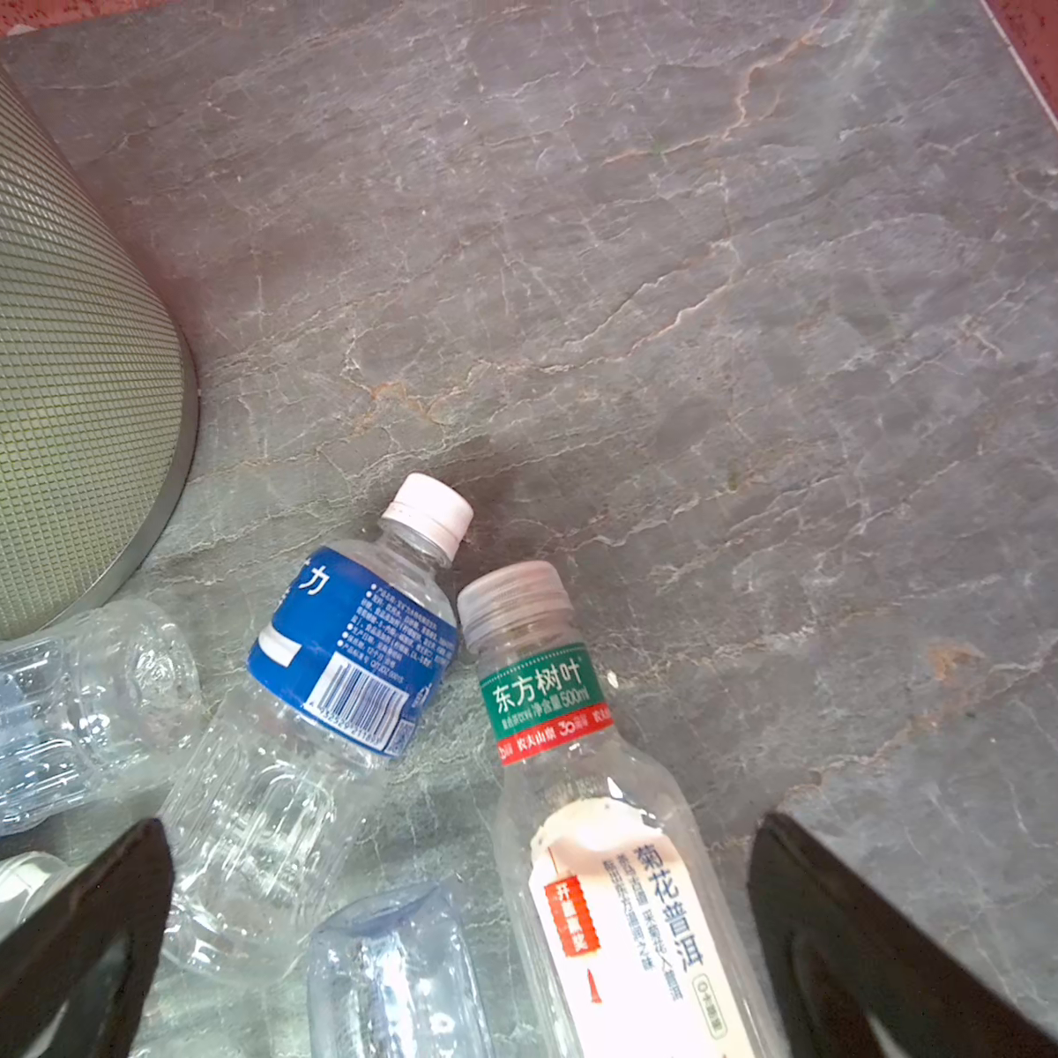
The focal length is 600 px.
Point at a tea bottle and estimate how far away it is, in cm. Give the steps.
Position in the image: (607, 871)
Opposite edges: (497, 861), (685, 796)
Apparent span = √((685 − 497)² + (861 − 796)²) = 199 px
Physical span ≈ 6.1 cm
Distance = focal length × physical span / apparent span = 600 × 6.1 / 199 = 18.4 cm
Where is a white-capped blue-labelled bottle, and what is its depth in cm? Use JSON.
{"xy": [349, 659], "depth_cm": 19.0}
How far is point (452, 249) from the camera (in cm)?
31.1
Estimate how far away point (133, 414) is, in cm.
24.3
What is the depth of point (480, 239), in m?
0.311
